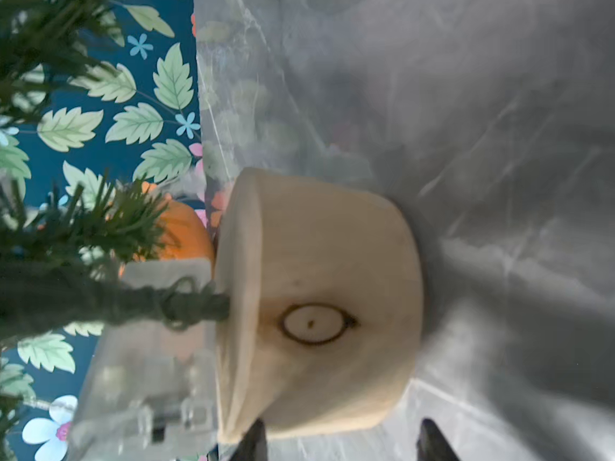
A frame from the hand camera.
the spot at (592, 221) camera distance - 7.2 cm
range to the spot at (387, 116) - 12.9 cm
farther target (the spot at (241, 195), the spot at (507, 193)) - the spot at (241, 195)
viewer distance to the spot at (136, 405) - 11.0 cm
